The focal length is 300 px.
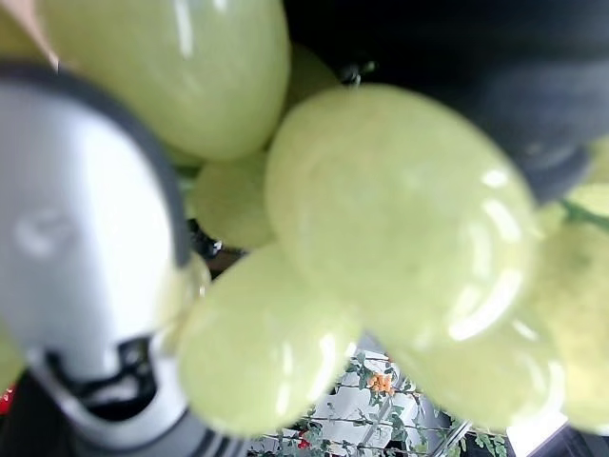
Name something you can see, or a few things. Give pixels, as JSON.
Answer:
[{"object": "grapes", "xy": [401, 220]}]

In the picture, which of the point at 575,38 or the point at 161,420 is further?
the point at 161,420

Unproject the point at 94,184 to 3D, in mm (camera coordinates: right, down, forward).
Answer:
(-35, -10, 48)

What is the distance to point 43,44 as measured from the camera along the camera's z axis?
1.93 inches

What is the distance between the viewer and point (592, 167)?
6.2 centimetres

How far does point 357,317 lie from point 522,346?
0.114 ft

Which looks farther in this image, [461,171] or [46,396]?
[46,396]

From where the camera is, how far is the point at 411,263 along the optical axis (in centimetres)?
5.2

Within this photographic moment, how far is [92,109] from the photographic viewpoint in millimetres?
46

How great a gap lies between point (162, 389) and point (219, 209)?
4.1cm

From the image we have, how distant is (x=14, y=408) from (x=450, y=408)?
0.10 meters

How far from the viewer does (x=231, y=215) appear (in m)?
0.07

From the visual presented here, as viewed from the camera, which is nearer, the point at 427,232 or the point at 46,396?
the point at 427,232

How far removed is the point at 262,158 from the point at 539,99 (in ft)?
0.17

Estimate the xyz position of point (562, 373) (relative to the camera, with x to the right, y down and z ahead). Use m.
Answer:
(0.053, 0.027, 0.063)

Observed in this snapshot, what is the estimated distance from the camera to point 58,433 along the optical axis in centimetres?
7.3

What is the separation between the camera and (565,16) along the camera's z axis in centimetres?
4.5

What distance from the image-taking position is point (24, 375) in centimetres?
7.0
